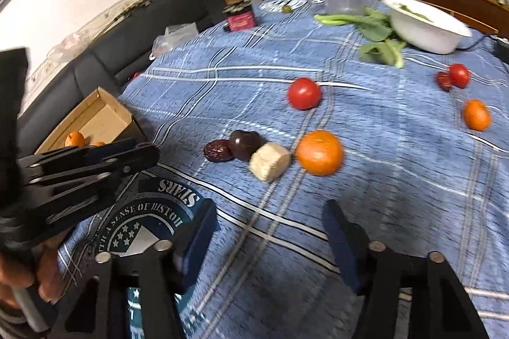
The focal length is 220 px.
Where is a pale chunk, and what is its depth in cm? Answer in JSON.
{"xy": [269, 160], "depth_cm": 14.5}
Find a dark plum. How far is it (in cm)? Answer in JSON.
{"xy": [246, 143], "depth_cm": 16.8}
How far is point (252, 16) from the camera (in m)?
0.37
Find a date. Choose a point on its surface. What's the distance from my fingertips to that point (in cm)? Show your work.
Where the fingertips would meet: at (269, 205), depth ≈ 12.9 cm
Date: at (218, 151), depth ≈ 17.7 cm
Ahead = object depth - fingertip depth = 17.7 - 12.9 = 4.8 cm
Right of the fingertips ≈ -4.2 cm
Down from the fingertips ≈ -3.2 cm
Distance = √(ahead² + right² + down²) = √(4.8² + (-4.2)² + (-3.2)²) = 7.1 cm
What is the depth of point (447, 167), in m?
0.13
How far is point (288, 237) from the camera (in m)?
0.13
